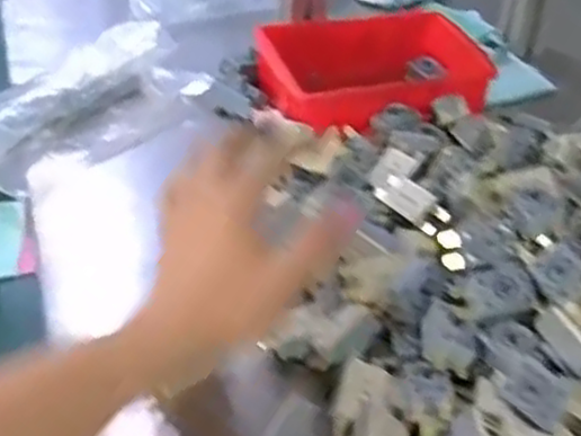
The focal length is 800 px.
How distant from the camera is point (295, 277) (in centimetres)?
44.7

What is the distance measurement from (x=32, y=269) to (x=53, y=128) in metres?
0.15

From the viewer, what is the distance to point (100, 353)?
401 millimetres

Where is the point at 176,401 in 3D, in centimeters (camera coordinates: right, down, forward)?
(-7.1, 11.5, 50.8)

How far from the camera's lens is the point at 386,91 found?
0.71m

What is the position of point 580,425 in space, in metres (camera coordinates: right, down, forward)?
(0.155, 0.111, 0.416)

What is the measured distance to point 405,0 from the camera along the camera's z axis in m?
0.95

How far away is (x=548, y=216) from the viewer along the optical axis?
0.50 metres

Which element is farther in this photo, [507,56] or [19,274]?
[507,56]

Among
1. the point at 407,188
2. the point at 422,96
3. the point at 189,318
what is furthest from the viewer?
the point at 422,96

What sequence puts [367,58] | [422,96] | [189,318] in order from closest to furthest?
[189,318]
[422,96]
[367,58]

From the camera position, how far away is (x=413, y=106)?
710 millimetres

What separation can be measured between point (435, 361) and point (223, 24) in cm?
59.4

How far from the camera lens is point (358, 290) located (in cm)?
50.0

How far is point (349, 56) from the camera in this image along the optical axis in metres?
0.80

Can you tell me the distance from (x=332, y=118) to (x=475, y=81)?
143mm

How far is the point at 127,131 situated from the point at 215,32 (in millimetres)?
271

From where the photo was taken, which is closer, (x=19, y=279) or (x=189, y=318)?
(x=189, y=318)

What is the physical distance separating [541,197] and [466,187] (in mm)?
62

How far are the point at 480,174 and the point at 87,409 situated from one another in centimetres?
32.5

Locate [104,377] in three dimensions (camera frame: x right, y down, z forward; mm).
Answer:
(-92, 79, 402)

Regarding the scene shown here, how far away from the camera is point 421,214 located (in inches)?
22.56

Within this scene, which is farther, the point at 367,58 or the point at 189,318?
the point at 367,58
